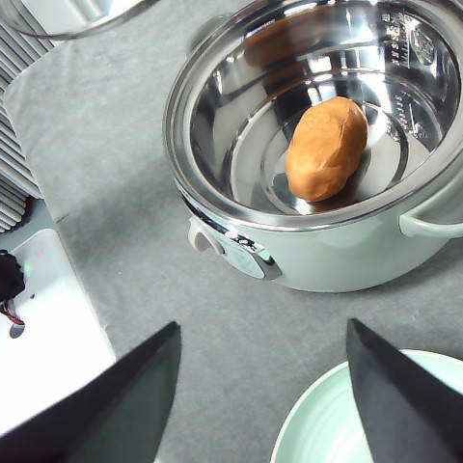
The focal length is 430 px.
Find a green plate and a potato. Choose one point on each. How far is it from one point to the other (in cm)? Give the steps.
Green plate: at (321, 431), depth ≈ 33.2 cm
Potato: at (329, 139), depth ≈ 33.6 cm
Gap across the image ≈ 22.3 cm
Depth gap = 33.6 - 33.2 = 0.4 cm
Total distance = √(gap across the image² + depth gap²) = √(22.3² + 0.4²) = 22.3 cm
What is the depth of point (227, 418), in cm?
36.6
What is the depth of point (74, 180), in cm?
55.3
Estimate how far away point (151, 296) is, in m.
0.44
